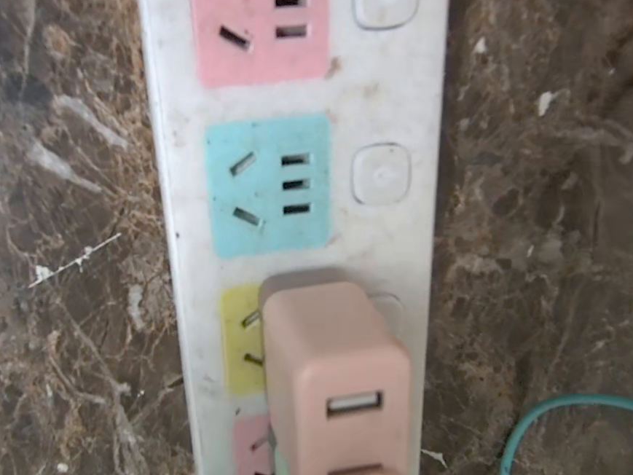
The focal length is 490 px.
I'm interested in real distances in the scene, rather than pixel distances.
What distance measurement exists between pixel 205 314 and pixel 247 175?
1.53 inches

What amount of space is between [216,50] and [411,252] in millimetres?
76

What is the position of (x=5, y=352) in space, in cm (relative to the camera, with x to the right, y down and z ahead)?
(-10.6, 3.7, 14.9)

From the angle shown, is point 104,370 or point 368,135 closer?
point 368,135

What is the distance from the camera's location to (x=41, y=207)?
14.3 centimetres

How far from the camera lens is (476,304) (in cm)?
20.1

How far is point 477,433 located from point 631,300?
79 millimetres

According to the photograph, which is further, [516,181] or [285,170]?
[516,181]

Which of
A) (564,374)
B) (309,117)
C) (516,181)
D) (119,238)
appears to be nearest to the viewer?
(309,117)

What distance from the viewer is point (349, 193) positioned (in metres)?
0.141

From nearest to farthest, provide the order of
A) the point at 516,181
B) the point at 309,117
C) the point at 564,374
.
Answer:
1. the point at 309,117
2. the point at 516,181
3. the point at 564,374

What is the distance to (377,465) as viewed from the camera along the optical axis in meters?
0.110

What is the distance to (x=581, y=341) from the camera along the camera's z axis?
8.71 inches

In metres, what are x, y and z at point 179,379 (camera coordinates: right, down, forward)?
(-0.051, 0.049, 0.172)

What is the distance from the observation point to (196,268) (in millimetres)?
132

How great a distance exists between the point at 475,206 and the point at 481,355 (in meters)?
0.059

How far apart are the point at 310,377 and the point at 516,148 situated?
0.406ft

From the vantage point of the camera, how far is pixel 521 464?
23.2 centimetres

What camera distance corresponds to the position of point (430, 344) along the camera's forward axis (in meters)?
0.200

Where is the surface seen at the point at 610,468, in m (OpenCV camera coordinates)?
(0.134, 0.103, 0.248)

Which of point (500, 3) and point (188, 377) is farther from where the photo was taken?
point (500, 3)

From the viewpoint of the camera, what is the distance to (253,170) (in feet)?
0.429
